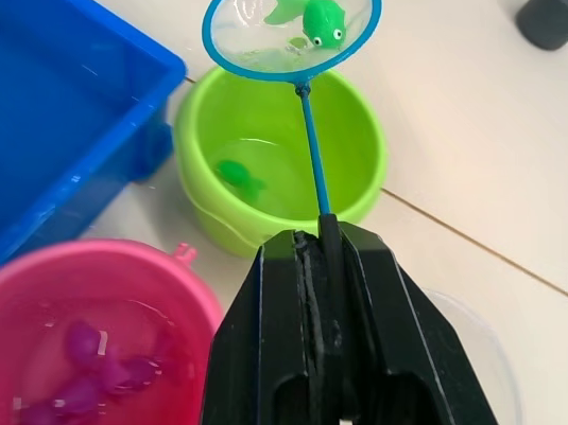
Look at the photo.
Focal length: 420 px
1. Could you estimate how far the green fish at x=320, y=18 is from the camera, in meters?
approx. 0.175 meters
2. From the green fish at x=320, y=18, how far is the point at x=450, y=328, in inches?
approx. 6.0 inches
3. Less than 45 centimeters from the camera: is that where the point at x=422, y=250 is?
yes
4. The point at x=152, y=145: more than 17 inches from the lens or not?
no
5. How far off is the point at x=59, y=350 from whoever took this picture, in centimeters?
approx. 20.5 centimeters
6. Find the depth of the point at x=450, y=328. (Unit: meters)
approx. 0.063 meters
